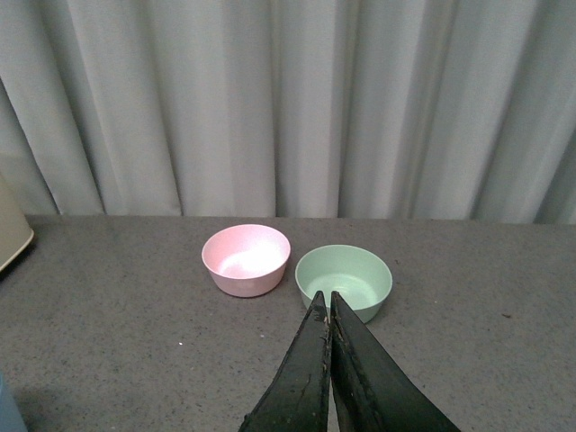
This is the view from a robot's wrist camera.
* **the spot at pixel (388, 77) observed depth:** 0.536 metres
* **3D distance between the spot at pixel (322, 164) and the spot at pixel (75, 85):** 0.399 metres
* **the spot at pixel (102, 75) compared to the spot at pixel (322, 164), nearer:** the spot at pixel (102, 75)
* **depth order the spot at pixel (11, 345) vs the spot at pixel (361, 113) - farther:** the spot at pixel (361, 113)
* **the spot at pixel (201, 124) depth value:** 0.562 metres
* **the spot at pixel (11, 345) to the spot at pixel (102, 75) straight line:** 0.365 metres
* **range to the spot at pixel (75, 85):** 0.538 metres
